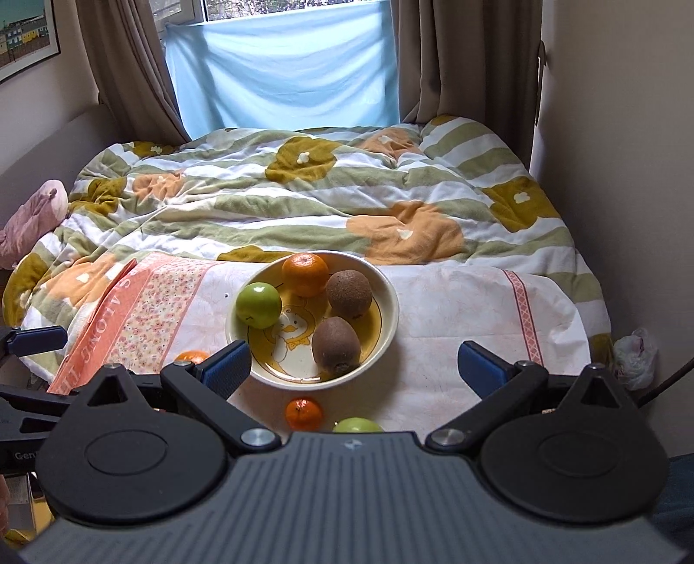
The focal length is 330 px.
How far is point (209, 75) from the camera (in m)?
1.34
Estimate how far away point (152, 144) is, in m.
1.35
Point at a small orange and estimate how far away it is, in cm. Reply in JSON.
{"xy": [304, 271], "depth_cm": 39.2}
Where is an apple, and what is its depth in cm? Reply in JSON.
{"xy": [259, 302], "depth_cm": 35.9}
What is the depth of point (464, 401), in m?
0.30
